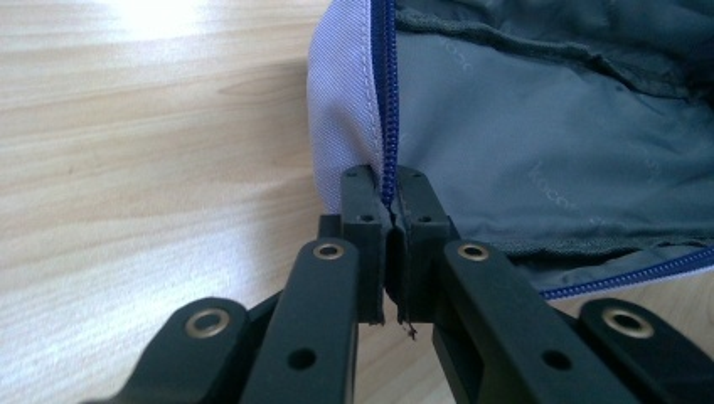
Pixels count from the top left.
From the camera, how far is the point at (219,288)? Use centimetres. A rough figure will do.
about 16 cm
From this vantage point, how far off is the point at (413,47)? Use centimetres. A rough figure will do.
about 22 cm
Please determine whether the point at (538,175) is closer to the camera than the point at (228,260). Return a boolean.
false
In this picture, how far from the camera is the point at (241,79)? Use centimetres. A rough figure will do.
about 22 cm
Compare the point at (388,159) with the point at (103,98): which one is closer to the camera?
the point at (388,159)
